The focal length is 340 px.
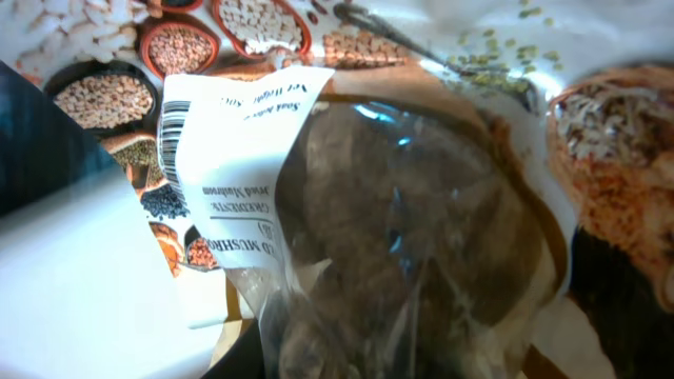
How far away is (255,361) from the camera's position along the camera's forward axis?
59 mm
